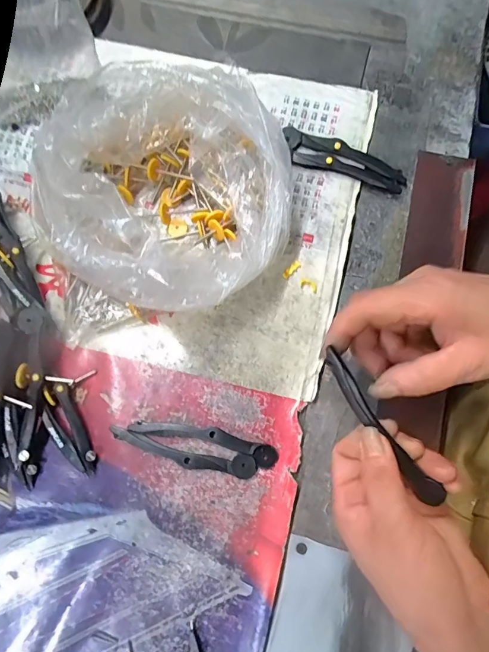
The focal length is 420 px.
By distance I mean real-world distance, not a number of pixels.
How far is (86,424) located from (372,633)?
0.251 metres

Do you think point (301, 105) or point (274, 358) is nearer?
point (274, 358)

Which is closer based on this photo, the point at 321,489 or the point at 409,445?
the point at 409,445

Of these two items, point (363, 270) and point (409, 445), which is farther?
point (363, 270)

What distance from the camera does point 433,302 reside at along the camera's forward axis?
230 millimetres

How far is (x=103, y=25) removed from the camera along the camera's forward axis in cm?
39.0

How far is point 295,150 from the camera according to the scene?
14.12 inches

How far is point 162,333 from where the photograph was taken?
334mm

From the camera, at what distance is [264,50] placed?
378 millimetres

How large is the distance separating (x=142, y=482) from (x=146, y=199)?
23.2cm

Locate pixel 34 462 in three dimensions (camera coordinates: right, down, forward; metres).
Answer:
(-0.157, 0.102, 0.308)

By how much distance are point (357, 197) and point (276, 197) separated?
82mm

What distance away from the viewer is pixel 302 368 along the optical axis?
324 millimetres

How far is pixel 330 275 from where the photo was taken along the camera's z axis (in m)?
0.337

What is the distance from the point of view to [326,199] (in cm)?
35.1

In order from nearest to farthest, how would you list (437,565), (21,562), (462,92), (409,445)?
(437,565) → (409,445) → (21,562) → (462,92)

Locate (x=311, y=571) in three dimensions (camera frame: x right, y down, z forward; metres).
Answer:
(0.047, 0.173, 0.289)

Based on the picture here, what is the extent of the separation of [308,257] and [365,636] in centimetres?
27.6

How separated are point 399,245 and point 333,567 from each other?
9.88 inches

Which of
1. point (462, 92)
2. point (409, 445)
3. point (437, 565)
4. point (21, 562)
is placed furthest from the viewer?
point (462, 92)

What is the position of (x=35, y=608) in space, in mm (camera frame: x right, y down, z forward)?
(-149, 202, 292)

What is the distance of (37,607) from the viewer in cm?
29.2

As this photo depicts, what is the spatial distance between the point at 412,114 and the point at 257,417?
0.292 m
